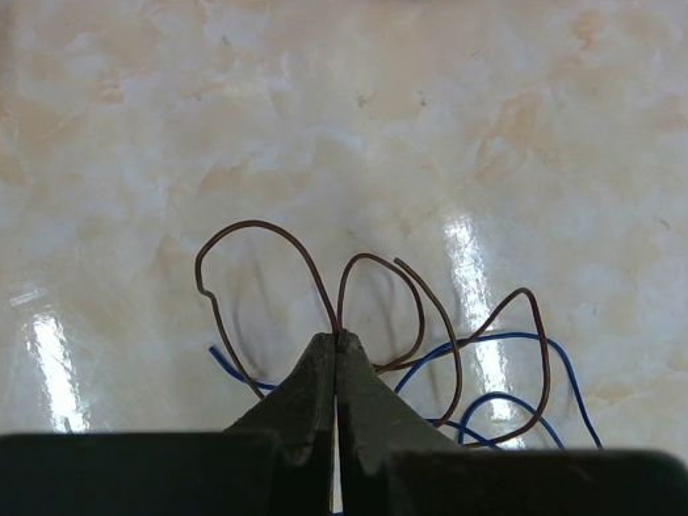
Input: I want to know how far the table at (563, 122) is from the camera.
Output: 20.5 centimeters.
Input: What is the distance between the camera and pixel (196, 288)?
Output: 18.4 centimeters.
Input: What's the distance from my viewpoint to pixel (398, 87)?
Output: 19.7 centimeters.
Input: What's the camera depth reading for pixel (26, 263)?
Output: 17.6 centimeters.
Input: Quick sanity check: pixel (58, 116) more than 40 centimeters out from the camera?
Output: No.
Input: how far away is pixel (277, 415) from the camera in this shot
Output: 8.5 centimeters.
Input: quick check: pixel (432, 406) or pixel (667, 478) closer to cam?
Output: Pixel (667, 478).
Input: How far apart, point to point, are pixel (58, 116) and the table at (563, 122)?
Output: 18.9 centimeters.
